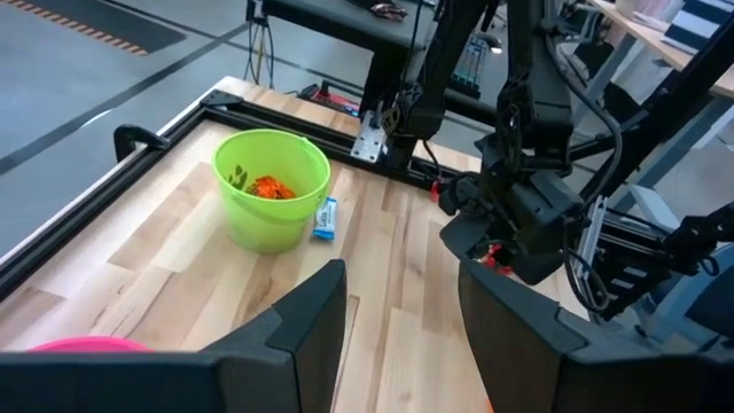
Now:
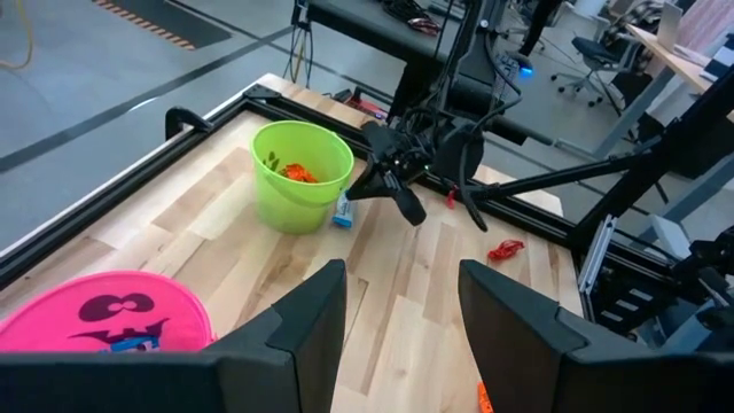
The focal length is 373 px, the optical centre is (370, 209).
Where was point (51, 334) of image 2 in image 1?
out of view
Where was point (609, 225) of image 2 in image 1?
[600, 206]
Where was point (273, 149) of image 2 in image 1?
[239, 163]
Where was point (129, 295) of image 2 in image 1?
hidden
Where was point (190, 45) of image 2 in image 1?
[142, 50]
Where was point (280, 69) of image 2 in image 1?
[240, 68]
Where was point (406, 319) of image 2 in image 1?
[404, 334]
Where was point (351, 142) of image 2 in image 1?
[323, 144]
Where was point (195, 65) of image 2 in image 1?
[150, 72]
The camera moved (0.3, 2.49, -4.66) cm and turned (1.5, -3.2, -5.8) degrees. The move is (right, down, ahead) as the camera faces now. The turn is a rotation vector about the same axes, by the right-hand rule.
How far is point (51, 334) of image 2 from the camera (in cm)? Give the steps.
Same point in image 1: out of view, so can't triangulate
Estimated depth: about 30.7 cm
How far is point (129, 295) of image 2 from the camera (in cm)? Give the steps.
Same point in image 1: hidden, so can't triangulate
Estimated depth: about 33.7 cm
